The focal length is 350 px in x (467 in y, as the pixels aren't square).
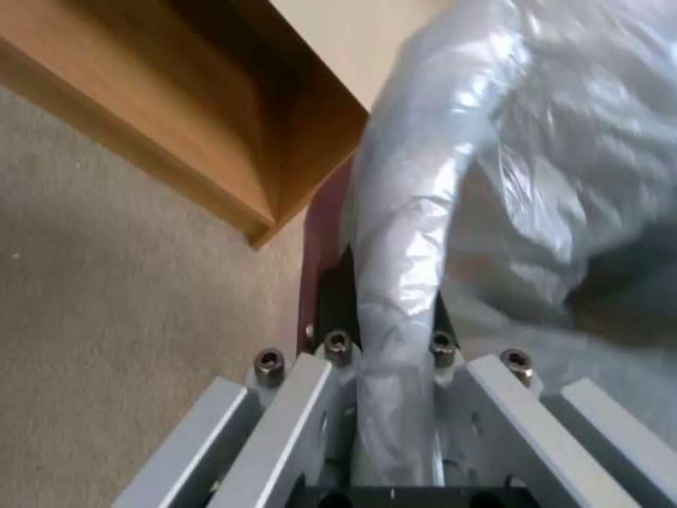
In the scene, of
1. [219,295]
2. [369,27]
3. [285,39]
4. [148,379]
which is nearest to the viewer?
[369,27]

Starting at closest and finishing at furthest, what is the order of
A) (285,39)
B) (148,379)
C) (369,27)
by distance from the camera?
(369,27)
(148,379)
(285,39)

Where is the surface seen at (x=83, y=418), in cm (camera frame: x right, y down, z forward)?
(-26.5, 12.8, 35.4)

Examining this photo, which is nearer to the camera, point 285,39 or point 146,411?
point 146,411

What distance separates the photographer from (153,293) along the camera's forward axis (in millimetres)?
438

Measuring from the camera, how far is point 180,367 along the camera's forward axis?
17.31 inches

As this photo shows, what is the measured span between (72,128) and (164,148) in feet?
0.351

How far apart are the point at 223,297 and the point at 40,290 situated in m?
0.212

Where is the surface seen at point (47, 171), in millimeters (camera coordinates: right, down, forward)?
(-331, -71, 389)

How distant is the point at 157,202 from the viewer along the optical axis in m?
0.474

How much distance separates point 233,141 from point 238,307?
0.192m

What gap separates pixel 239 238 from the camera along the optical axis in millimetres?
562

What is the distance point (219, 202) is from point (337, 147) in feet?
0.645

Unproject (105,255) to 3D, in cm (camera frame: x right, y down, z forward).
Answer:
(-27.8, 0.1, 40.8)

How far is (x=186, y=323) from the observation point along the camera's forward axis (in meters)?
0.459

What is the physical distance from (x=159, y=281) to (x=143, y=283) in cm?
2.0

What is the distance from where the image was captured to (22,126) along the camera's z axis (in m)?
0.385

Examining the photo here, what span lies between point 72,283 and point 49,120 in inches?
6.11

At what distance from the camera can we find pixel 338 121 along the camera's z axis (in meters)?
0.474

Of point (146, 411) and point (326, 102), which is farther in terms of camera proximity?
point (326, 102)

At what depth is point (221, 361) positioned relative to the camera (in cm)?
48.5

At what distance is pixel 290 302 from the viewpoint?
616 mm
